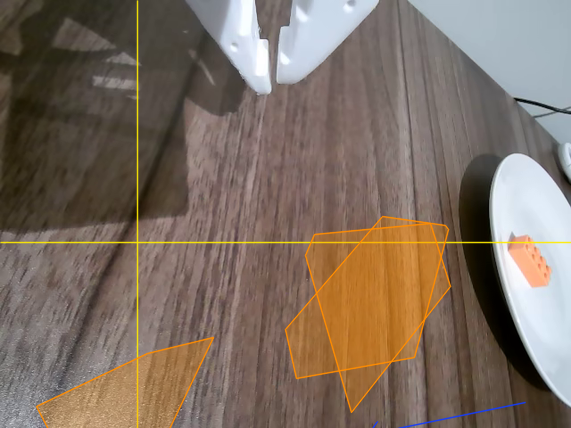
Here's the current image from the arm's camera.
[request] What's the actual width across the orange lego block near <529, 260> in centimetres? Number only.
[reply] 1.7
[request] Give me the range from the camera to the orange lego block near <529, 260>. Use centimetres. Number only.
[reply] 22.2
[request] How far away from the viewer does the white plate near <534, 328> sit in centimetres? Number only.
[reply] 21.4
